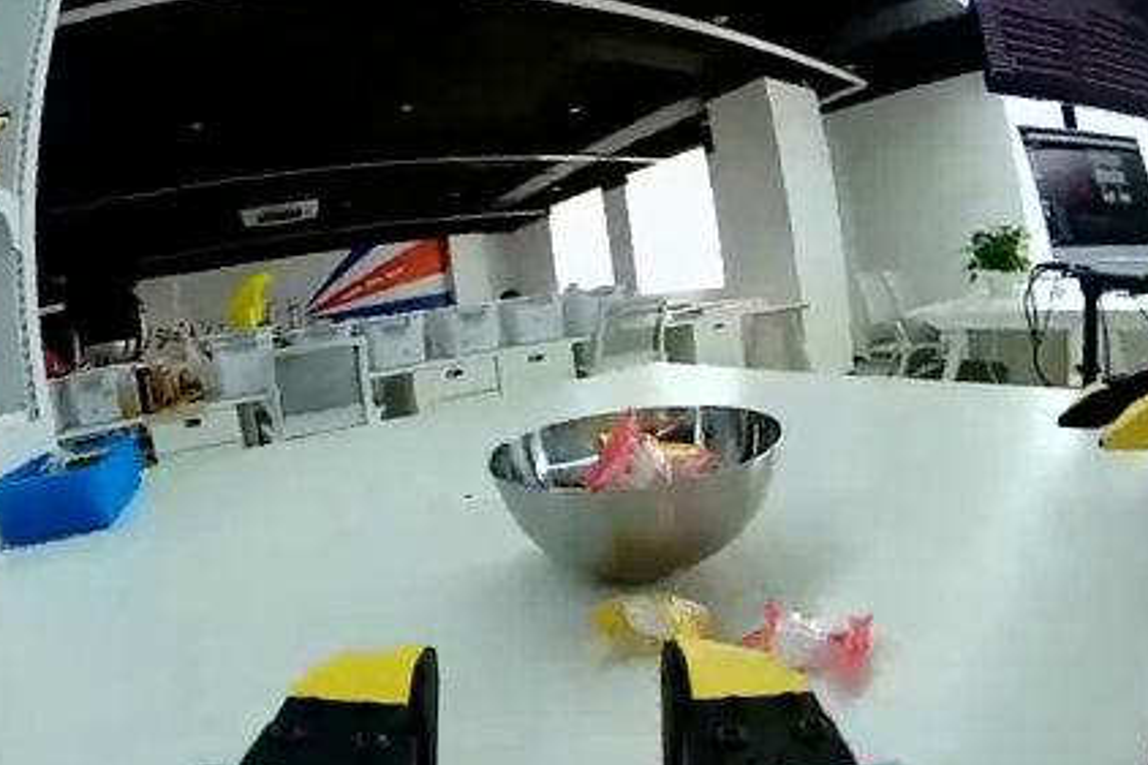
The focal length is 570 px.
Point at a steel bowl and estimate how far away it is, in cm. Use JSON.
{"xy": [618, 537], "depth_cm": 30.3}
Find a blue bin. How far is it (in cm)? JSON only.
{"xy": [63, 496], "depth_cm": 52.6}
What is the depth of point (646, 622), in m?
0.269
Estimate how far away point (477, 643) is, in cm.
31.0
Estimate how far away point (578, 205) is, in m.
6.020
